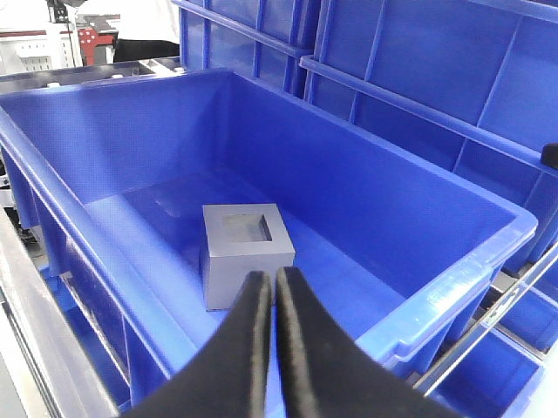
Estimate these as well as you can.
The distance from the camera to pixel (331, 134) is 0.536 m.
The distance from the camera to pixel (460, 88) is 0.574 m.
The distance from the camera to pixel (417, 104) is 0.616 m.
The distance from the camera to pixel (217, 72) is 0.640 m.
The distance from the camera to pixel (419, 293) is 0.294 m.
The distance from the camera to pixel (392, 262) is 0.519 m.
